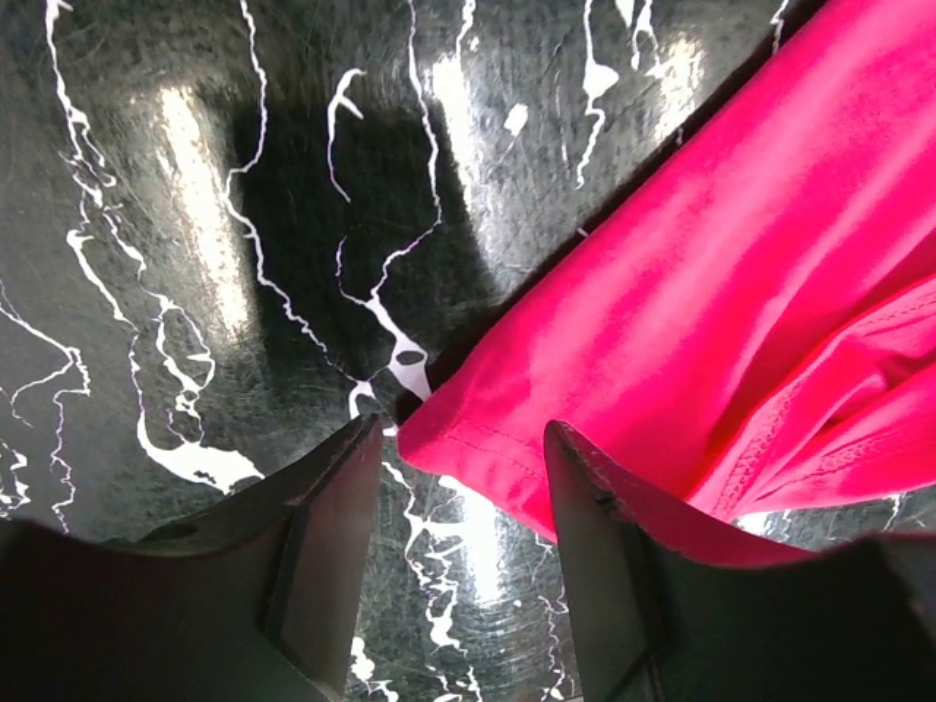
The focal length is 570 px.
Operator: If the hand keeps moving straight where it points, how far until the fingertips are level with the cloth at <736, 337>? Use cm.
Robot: 2.6 cm
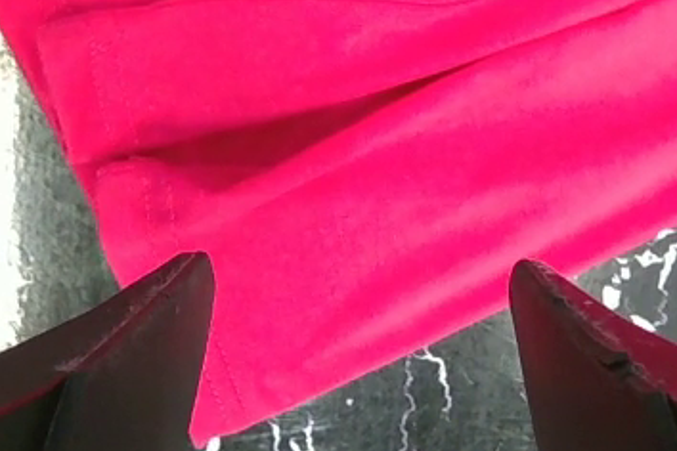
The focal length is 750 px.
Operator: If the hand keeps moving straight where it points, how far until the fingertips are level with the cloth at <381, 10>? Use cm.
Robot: 10.2 cm
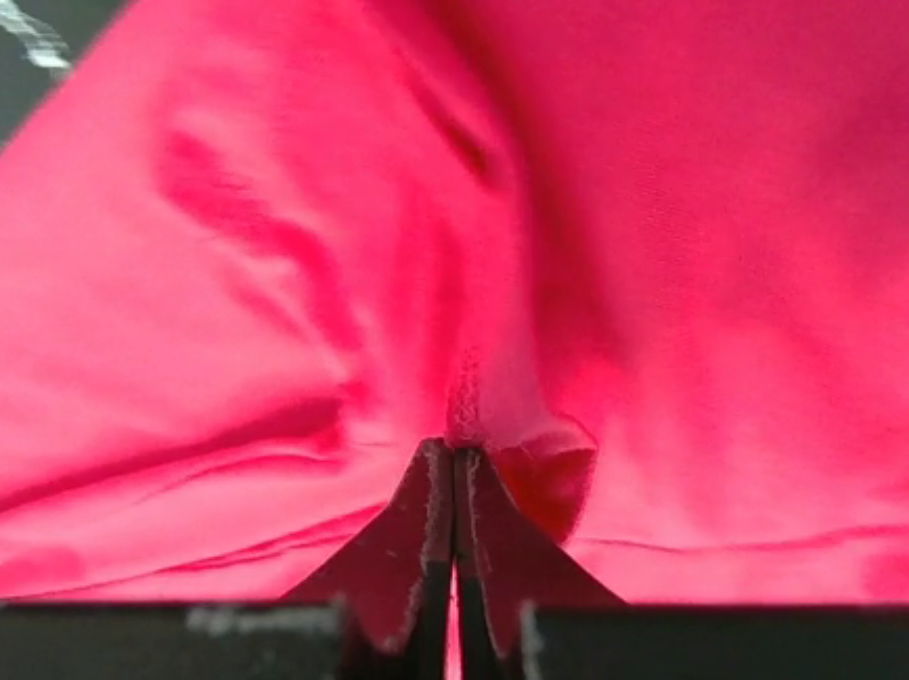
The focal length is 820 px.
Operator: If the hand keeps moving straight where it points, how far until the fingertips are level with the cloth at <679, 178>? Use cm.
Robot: 3.1 cm
